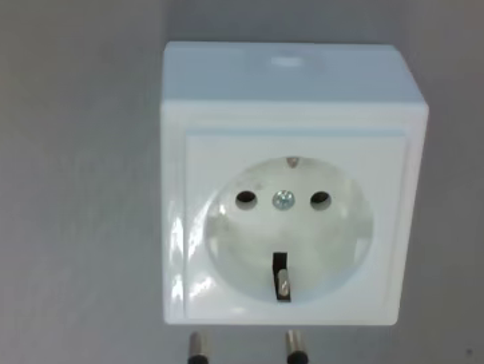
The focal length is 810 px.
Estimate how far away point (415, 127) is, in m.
0.183
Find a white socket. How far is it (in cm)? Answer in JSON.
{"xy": [292, 141], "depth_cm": 18.1}
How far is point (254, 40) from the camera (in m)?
0.222
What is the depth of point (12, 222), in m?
0.245
